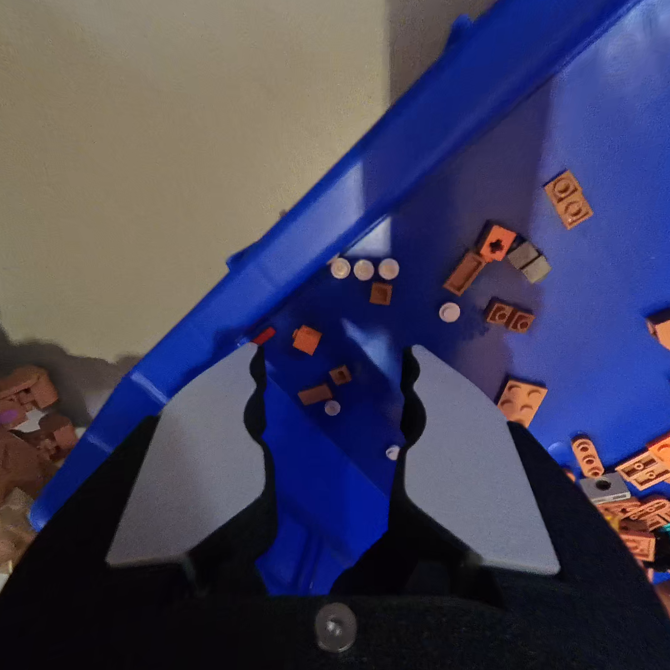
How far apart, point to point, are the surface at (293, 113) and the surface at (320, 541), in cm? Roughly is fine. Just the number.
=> 17
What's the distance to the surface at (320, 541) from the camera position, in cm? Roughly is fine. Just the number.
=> 15
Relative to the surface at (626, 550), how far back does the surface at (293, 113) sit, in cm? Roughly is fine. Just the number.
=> 7
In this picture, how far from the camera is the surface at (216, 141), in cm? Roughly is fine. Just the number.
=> 14
